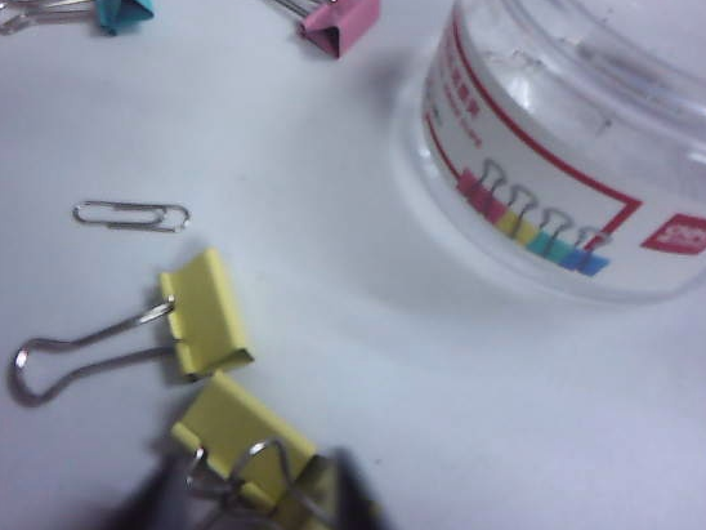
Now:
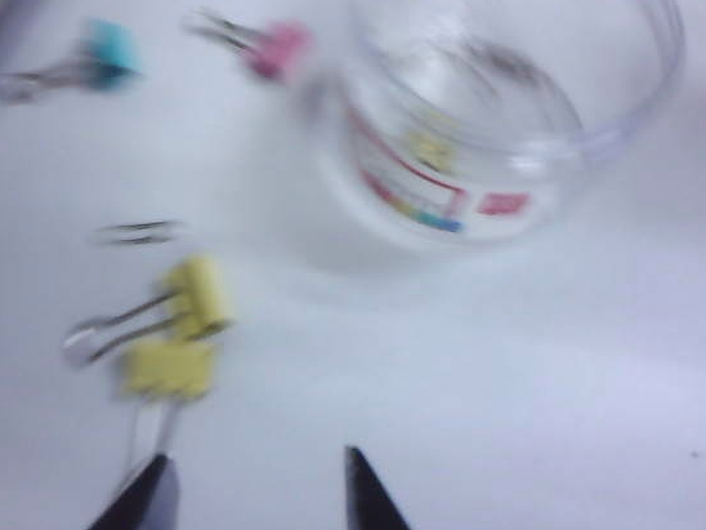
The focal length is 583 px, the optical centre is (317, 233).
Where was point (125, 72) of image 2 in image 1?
[144, 14]
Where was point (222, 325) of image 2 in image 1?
[233, 362]
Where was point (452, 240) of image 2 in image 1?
[575, 288]
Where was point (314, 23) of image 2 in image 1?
[389, 2]
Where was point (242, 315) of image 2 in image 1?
[262, 350]
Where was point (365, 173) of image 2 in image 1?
[464, 175]
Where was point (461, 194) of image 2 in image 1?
[635, 210]
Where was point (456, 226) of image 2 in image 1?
[598, 265]
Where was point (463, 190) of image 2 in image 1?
[641, 203]
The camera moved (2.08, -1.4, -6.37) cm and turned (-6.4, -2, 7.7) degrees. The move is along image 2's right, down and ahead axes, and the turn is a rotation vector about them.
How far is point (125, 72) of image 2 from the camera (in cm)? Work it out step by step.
In image 1: (144, 14)
Lens distortion: small
With the camera's turn undone = (144, 14) rotated by (6.4, 2, -7.7) degrees = (125, -35)
Parallax in y = -35 − 72 = -107 px
Pixels from centre = -35 − 233 = -268 px
Depth = (focal length × move down − pixels from centre × move ahead) / parallax = (583 × (-1.4) − (-268) × (-6.37)) / (-107) = (-816.2 − 1707.16) / (-107) = -2523.36 / (-107) = 23.6 cm
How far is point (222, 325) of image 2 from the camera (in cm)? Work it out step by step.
In image 1: (233, 362)
Lens distortion: small
With the camera's turn undone = (233, 362) rotated by (6.4, 2, -7.7) degrees = (268, 303)
Parallax in x = 268 − 222 = 46 px
Pixels from centre = 268 − 317 = -49 px
Depth = (focal length × move right − pixels from centre × move ahead) / parallax = (583 × 2.08 − (-49) × (-6.37)) / 46 = (1212.64 − 312.13) / 46 = 900.51 / 46 = 19.6 cm
